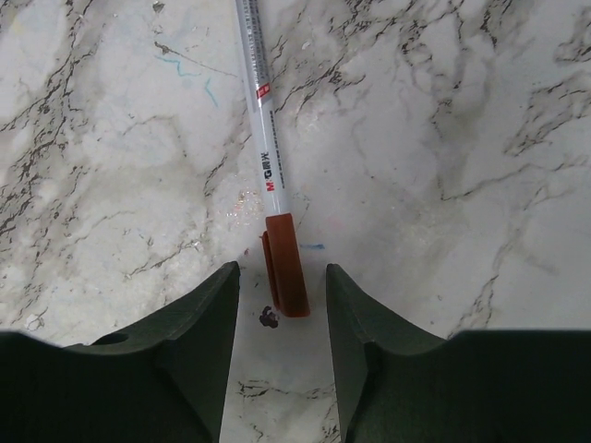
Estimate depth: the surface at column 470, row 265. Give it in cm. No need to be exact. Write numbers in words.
fifteen centimetres
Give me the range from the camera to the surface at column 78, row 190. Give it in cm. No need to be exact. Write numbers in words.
fifteen centimetres
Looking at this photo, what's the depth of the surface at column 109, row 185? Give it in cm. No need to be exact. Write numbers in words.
fifteen centimetres
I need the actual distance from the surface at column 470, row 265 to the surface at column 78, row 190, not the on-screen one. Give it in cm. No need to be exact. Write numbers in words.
seventeen centimetres
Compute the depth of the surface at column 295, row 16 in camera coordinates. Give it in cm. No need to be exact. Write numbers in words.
fifteen centimetres
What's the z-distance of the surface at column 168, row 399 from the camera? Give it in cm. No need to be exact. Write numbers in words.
seven centimetres
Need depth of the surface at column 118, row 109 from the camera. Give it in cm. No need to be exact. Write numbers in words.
fifteen centimetres
